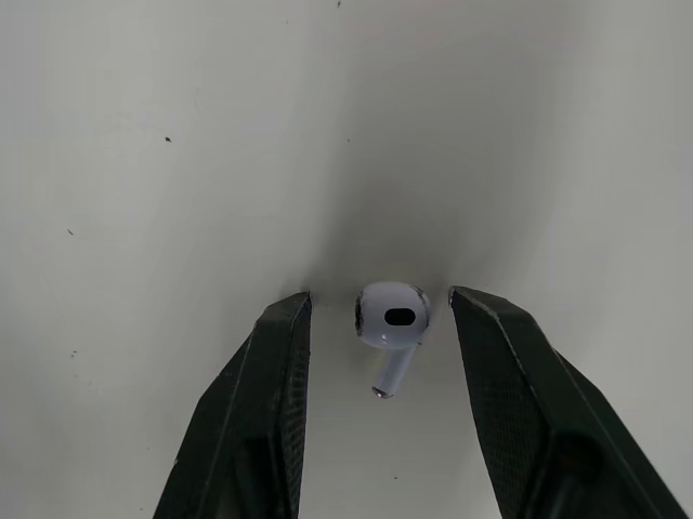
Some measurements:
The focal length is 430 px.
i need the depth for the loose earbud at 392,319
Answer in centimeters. 9.5 cm or so.
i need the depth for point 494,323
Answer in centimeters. 7.5 cm or so.
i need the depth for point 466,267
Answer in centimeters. 9.8 cm or so.
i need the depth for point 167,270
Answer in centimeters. 9.6 cm or so.
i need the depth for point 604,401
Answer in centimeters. 6.3 cm or so.
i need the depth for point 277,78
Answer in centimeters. 8.0 cm or so.
